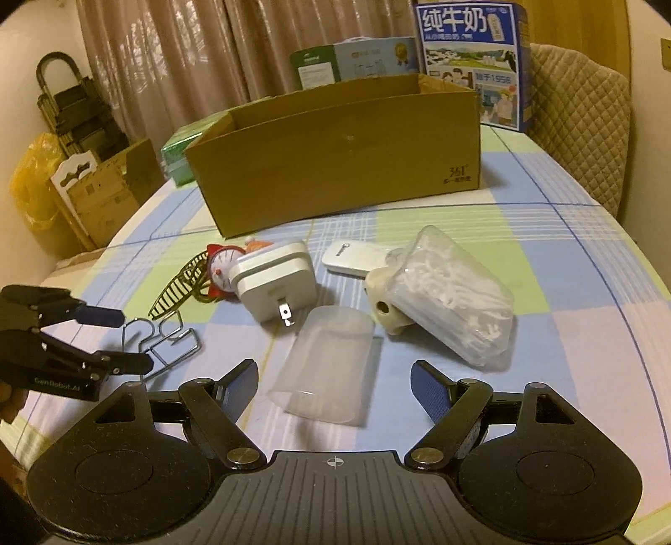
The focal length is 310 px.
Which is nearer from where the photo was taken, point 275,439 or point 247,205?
point 275,439

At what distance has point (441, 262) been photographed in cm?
18.8

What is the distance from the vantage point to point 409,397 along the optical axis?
18.8cm

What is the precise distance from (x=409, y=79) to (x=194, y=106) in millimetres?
1505

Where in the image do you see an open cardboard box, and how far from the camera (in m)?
(336,155), 0.319 m

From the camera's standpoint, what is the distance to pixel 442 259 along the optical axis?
18.9cm

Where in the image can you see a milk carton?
[470,59]

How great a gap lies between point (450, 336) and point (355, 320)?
72 mm

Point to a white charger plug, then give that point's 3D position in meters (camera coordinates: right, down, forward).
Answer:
[275, 285], at (-0.043, -0.003, 0.223)

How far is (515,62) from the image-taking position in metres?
0.398

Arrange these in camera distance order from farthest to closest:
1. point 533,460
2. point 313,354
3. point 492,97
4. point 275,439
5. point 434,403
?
point 492,97 → point 313,354 → point 275,439 → point 434,403 → point 533,460

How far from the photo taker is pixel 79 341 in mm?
293

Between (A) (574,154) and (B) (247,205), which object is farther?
(A) (574,154)

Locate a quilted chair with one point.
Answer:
(579,126)

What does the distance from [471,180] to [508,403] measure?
13.44 inches

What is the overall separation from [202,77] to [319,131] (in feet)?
5.051

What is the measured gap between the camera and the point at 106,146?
143.1 cm

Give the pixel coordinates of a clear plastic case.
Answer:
(331,365)

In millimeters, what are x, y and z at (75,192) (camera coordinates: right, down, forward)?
(-1169, -440, 1001)

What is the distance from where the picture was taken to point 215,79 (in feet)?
4.260

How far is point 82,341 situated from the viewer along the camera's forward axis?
293mm

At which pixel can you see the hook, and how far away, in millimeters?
(166, 332), 277 millimeters

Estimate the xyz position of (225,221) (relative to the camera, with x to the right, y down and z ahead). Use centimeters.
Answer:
(-13.5, -8.4, 36.6)
